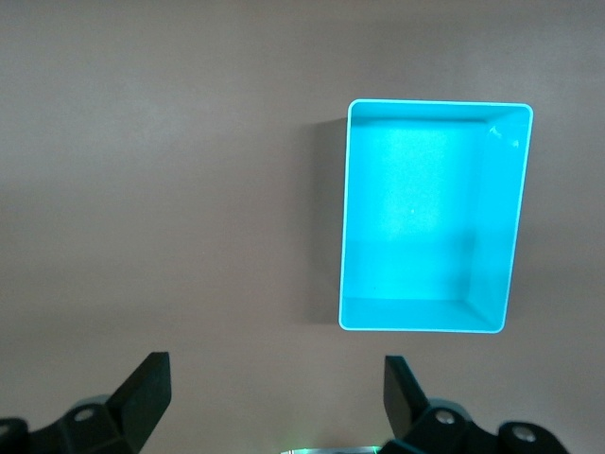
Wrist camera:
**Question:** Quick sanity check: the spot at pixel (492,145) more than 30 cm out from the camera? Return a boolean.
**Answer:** True

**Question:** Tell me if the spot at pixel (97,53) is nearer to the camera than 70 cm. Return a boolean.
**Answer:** True

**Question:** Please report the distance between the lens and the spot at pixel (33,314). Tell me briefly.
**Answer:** Looks like 63.7 cm.

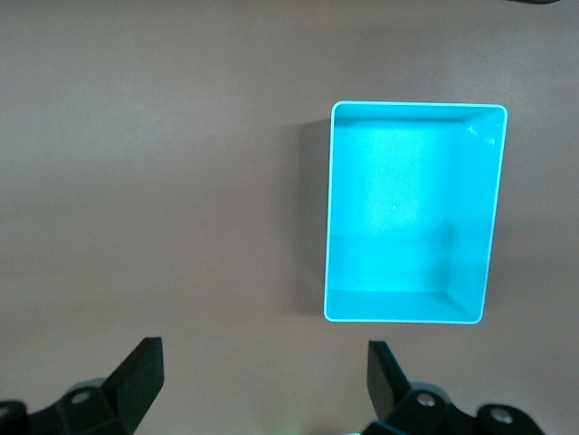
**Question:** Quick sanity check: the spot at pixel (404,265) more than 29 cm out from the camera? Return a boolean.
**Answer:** True

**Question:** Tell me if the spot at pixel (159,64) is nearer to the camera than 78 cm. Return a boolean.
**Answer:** True

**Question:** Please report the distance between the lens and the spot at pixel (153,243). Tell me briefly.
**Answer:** Looks like 61.5 cm.

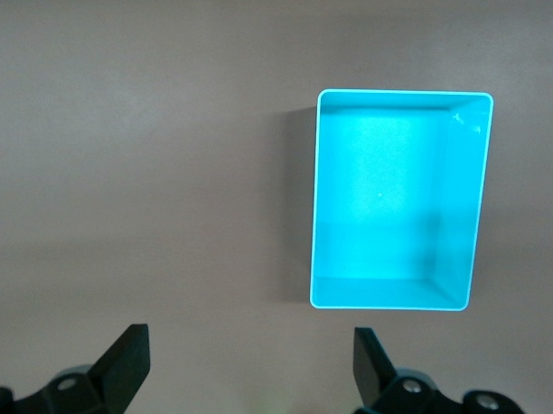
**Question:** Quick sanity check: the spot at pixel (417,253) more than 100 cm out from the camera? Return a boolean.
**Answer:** False

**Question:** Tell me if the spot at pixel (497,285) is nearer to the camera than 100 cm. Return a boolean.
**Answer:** True

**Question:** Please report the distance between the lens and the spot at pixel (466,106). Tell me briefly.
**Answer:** Looks like 52.7 cm.

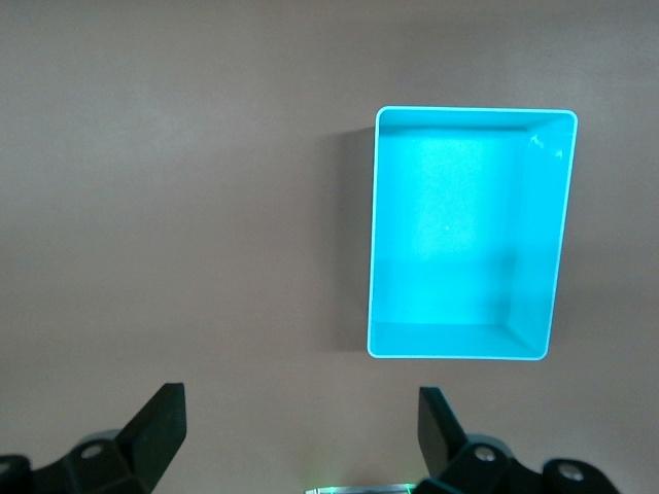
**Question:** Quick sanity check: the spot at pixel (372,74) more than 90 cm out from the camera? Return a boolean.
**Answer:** False

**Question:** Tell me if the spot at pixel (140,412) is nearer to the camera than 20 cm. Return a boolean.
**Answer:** True

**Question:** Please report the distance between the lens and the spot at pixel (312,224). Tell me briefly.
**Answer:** Looks like 59.7 cm.

